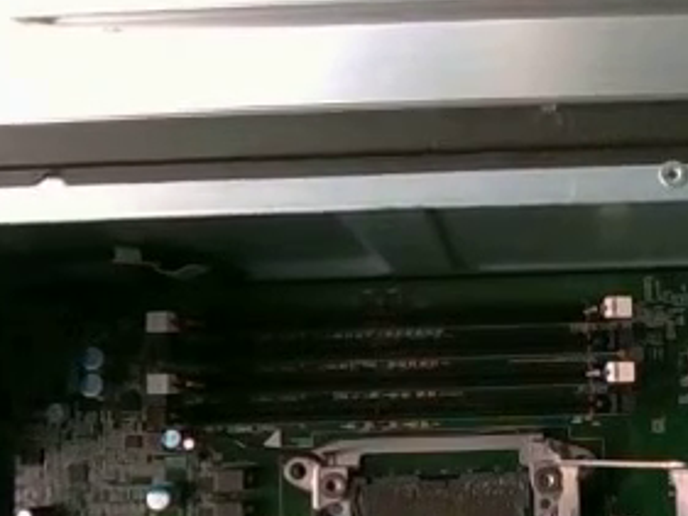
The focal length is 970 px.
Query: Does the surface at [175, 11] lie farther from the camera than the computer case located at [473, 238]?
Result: Yes.
